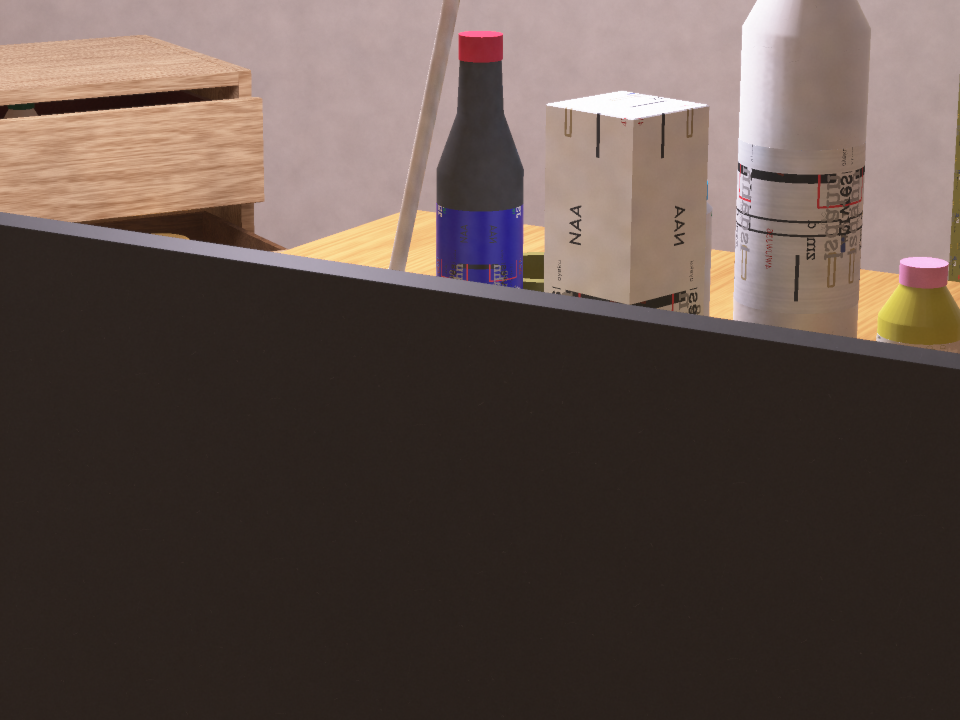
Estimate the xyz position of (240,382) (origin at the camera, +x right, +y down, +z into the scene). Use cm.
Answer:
(-10.1, 0.9, 106.8)

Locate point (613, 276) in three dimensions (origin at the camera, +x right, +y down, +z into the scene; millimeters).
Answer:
(83, -52, 1586)

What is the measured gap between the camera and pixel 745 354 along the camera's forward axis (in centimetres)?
94.2

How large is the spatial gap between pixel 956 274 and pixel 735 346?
2571 millimetres

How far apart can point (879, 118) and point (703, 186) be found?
2298 mm

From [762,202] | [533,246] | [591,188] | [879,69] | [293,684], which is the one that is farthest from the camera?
[879,69]

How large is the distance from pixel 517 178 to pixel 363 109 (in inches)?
92.98

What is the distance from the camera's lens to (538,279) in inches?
71.39

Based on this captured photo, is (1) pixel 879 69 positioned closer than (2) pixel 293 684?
No

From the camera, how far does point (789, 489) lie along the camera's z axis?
3.101 ft

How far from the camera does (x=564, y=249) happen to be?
1612 millimetres

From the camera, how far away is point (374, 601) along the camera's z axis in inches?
41.66

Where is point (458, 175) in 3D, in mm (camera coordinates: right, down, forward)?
(-15, -125, 1715)

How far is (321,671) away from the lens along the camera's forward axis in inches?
42.58

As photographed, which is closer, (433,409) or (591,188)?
(433,409)

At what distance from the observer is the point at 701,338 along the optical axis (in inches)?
37.39

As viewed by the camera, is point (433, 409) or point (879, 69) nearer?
point (433, 409)

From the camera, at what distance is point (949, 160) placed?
383.4cm

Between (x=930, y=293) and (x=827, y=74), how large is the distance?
0.208 meters

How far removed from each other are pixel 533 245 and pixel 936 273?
607mm

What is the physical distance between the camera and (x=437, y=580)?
1039 millimetres

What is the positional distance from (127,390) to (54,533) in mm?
86

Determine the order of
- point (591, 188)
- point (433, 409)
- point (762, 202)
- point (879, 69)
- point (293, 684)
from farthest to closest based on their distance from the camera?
point (879, 69) → point (762, 202) → point (591, 188) → point (293, 684) → point (433, 409)
